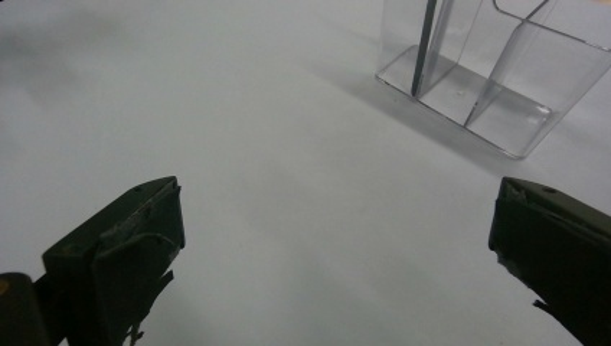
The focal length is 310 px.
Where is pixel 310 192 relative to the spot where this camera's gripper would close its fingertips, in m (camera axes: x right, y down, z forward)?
(-0.005, 0.007, 0.098)

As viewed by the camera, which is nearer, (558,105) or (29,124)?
(558,105)

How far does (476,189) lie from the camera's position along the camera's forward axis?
0.664ft

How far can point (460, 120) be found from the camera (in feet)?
0.754

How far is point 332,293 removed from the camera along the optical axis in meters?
0.176

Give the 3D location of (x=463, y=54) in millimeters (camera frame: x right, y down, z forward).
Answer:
(98, -73, 193)

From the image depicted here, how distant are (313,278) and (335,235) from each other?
0.029 meters

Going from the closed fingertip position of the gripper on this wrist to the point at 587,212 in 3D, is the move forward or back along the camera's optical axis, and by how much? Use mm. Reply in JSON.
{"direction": "back", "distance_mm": 44}

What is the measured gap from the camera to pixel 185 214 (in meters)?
0.209

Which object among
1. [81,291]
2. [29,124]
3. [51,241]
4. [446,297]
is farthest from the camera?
[29,124]

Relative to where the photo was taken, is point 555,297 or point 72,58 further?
point 72,58

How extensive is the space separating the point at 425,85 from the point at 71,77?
0.321 meters

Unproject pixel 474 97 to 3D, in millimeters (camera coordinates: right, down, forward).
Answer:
(131, -58, 240)

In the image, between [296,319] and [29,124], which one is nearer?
[296,319]

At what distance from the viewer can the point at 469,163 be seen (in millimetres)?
213

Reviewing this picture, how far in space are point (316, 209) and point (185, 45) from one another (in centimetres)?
22.2

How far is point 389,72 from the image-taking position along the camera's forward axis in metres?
0.250

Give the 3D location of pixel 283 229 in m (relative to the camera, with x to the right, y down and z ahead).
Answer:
(-0.014, 0.036, 0.198)

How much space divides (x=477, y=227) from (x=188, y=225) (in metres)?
0.182

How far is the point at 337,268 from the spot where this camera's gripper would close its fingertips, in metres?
0.086

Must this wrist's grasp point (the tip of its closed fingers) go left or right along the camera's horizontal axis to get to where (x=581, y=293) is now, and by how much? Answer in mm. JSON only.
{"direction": "right", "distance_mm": 49}

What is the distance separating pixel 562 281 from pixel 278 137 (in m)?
0.192

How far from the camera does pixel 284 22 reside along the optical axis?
0.316m

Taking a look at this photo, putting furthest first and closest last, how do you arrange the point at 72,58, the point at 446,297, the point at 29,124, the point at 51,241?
1. the point at 72,58
2. the point at 29,124
3. the point at 51,241
4. the point at 446,297

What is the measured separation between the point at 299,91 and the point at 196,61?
0.356ft

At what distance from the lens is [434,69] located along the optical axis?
0.231m

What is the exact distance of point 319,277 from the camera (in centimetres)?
18.1
